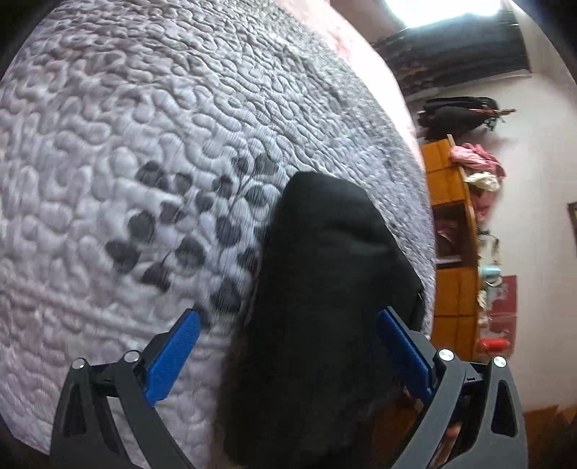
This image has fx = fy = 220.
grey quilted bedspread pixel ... (x=144, y=144)
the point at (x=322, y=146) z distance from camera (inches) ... 10.6
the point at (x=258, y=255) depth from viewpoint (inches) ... 7.3
